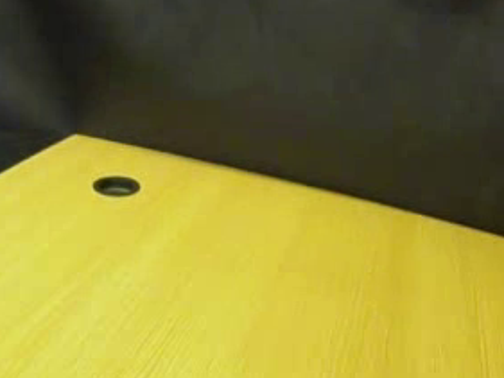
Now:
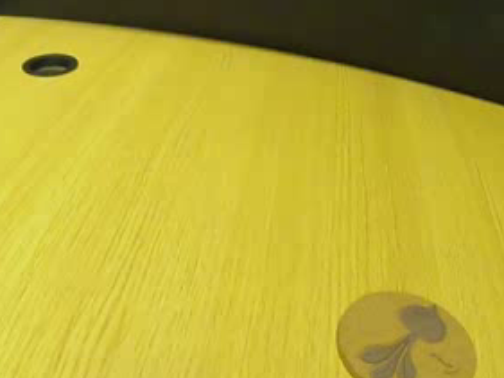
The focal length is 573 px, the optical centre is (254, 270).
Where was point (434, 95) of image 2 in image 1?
[450, 227]
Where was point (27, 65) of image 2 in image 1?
[97, 184]
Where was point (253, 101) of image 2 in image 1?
[284, 228]
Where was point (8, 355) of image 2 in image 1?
out of view
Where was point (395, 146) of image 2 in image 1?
[402, 271]
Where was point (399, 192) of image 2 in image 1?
[396, 311]
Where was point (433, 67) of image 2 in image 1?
[449, 201]
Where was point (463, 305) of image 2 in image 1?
out of view
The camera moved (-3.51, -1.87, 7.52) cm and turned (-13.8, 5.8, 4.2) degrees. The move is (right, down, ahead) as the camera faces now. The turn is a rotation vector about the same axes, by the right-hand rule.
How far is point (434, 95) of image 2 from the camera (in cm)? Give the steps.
Match in image 1: (450, 227)
Lens distortion: too large to triangulate
Depth ≈ 56.7 cm
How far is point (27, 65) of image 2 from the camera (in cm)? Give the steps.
Match in image 1: (97, 184)
Lens distortion: too large to triangulate
Depth ≈ 46.9 cm
